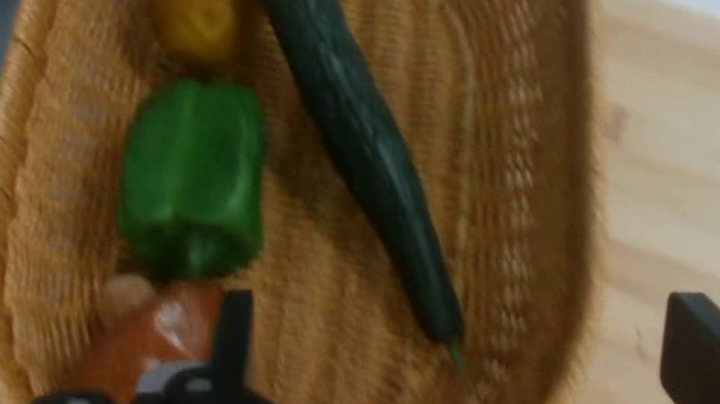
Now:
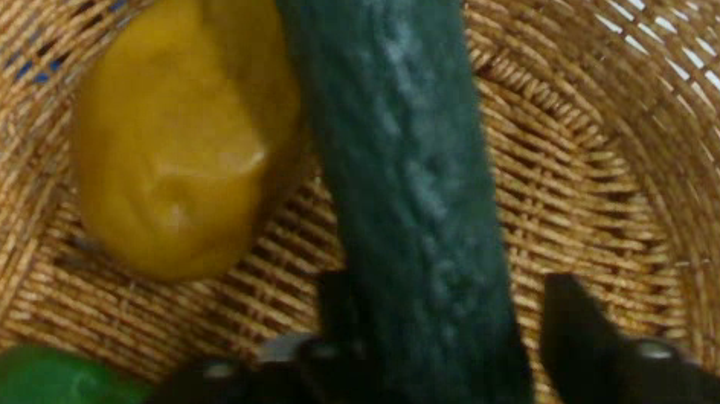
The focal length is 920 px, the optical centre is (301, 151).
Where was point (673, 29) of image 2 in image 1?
out of view
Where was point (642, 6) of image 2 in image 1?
out of view
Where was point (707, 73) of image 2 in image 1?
out of view
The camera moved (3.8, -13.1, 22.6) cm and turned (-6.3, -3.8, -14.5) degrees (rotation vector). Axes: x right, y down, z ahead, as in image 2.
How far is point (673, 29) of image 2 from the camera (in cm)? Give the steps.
Match in image 1: out of view, so can't triangulate
Estimated depth ≈ 24.1 cm
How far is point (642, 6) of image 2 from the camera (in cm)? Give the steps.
Match in image 1: out of view, so can't triangulate
Estimated depth ≈ 24.4 cm
